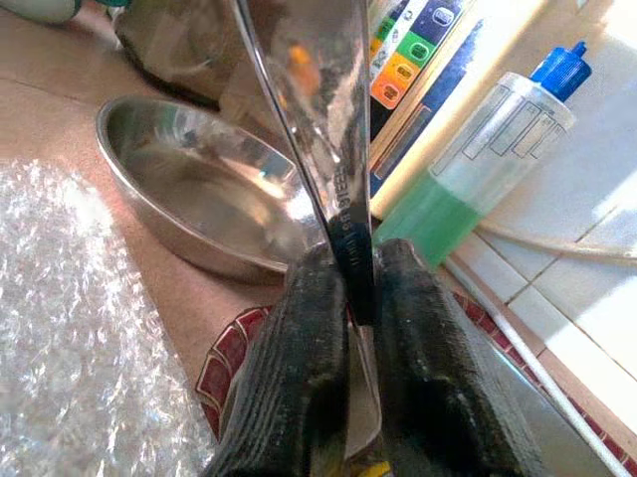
Input: Does the steel bowl @ (188,198) fall at a range of less than 40 cm from the camera? Return a boolean.
Output: True
Input: Tell me the distance between the camera and the spot at (529,117). (Unit: centimetres) Tell me briefly.
Output: The camera is 27.3 cm from the spot at (529,117).
Input: hey which is further back, the spot at (508,119) or the spot at (437,257)
Tell me briefly.
Output: The spot at (437,257) is deeper.
Input: How far is the spot at (172,238) from me, looking through this camera? (Unit: centimetres) Tell me briefly.
Output: It's roughly 18.7 cm from the lens.
Input: The spot at (515,377) or the spot at (156,441), farther from camera? Tell me briefly.
Output: The spot at (515,377) sits farther back.
Input: How far is the spot at (429,149) from where the picture was taken? (Unit: centimetres) Tell me briefly.
Output: Somewhere near 32.3 cm.
